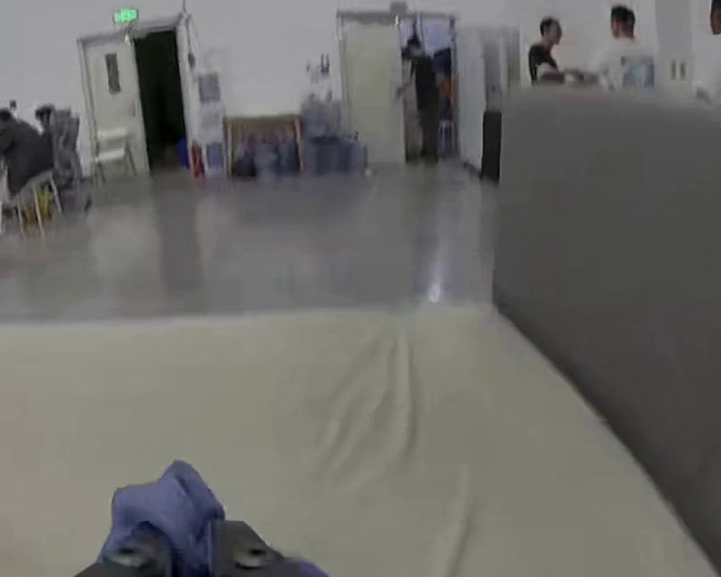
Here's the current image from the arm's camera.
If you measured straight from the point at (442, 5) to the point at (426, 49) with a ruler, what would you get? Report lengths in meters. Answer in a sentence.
A straight line from the point at (442, 5) to the point at (426, 49) would be 0.692 m long.

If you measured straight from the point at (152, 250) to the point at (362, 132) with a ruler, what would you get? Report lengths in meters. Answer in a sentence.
A straight line from the point at (152, 250) to the point at (362, 132) would be 4.205 m long.

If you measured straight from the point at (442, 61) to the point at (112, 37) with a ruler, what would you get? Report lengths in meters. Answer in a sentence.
A straight line from the point at (442, 61) to the point at (112, 37) would be 4.574 m long.

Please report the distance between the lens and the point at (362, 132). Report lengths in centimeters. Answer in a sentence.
Seen from the camera, the point at (362, 132) lies at a depth of 691.7 cm.

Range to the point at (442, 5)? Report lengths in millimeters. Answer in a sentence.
The distance from the camera to the point at (442, 5) is 6488 mm.

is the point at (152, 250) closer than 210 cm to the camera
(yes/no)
No.

